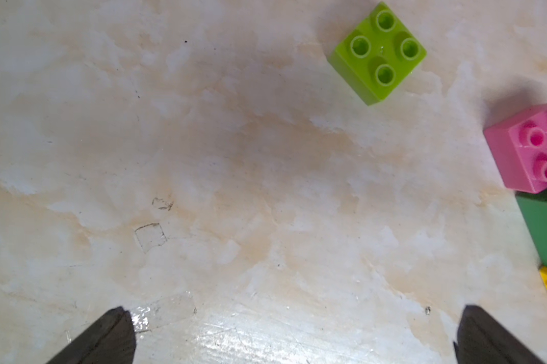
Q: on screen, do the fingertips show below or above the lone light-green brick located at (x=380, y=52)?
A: below
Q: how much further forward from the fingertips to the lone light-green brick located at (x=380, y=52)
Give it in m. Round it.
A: 0.09
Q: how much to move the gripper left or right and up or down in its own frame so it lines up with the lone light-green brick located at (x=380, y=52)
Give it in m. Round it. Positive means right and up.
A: 0.04, 0.05
